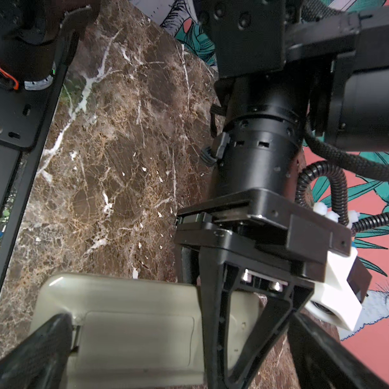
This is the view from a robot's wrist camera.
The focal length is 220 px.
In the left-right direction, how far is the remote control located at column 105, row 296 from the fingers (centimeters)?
left by 3.3 cm

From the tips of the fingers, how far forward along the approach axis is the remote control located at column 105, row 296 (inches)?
0.5 in

